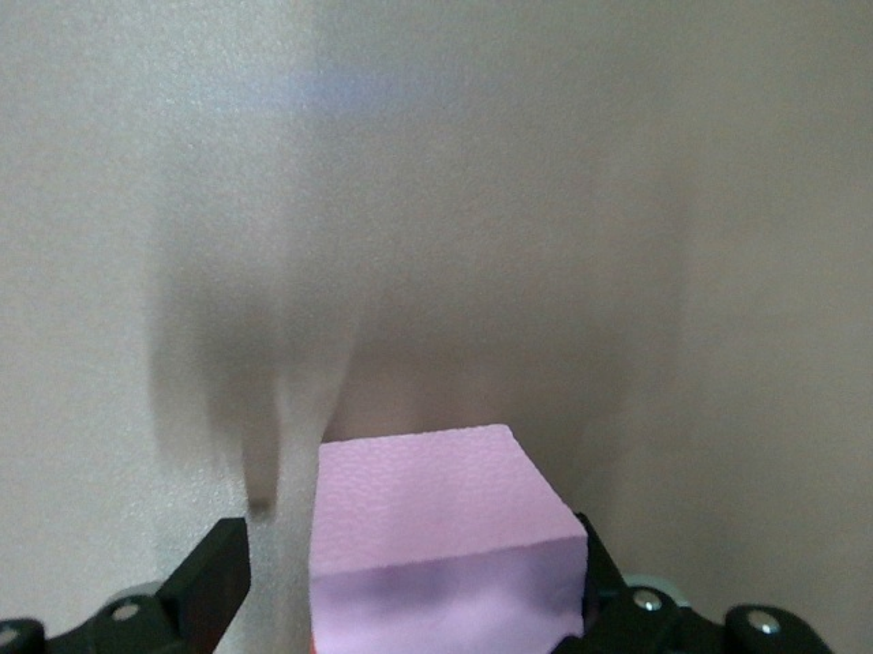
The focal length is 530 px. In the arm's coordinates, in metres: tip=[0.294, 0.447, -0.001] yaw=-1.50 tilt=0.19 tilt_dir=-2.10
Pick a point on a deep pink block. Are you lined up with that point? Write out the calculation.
Deep pink block: at (450, 551)
Spot straight below the gripper: (404, 519)
Offset right in the picture ≈ 0.004 m
Offset up in the picture ≈ 0.028 m (measured in the arm's xy plane; from this camera angle, the point appears below the landing spot)
Picture right, in the arm's axes = (cos(yaw), sin(yaw)) = (cos(-1.50), sin(-1.50)) = (0.071, -0.997)
Picture up, in the arm's axes = (-sin(yaw), cos(yaw)) = (0.997, 0.071)
Move = offset right × picture right + offset up × picture up = 0.004 × (0.071, -0.997) + 0.028 × (0.997, 0.071) = (0.028, -0.002) m
New position = tip + move = (0.294, 0.447) + (0.028, -0.002) = (0.322, 0.445) m
Length of the move = √(0.028² + (-0.002)²) = 0.028 m
Lined up (within 0.02 m)? 0.028 ≥ 0.02, so no
